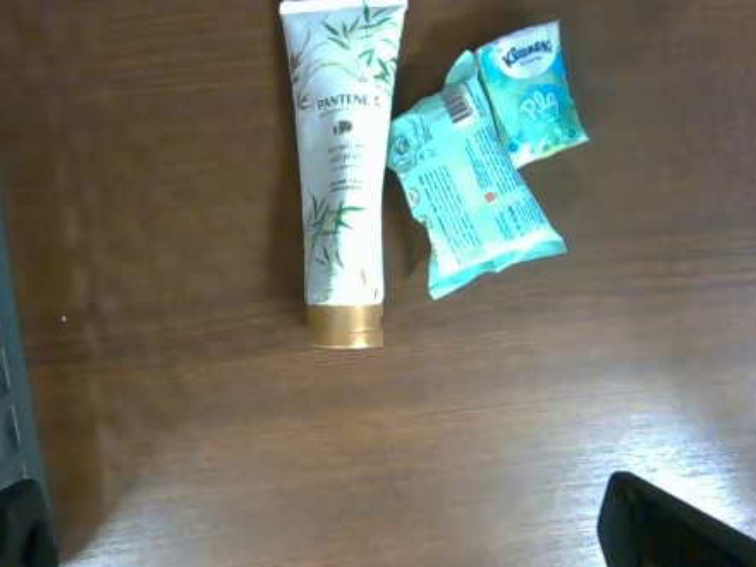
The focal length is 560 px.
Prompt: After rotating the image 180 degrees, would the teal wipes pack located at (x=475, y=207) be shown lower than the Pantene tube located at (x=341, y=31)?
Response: no

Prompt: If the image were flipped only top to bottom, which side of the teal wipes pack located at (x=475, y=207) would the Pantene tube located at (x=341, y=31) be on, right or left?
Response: left

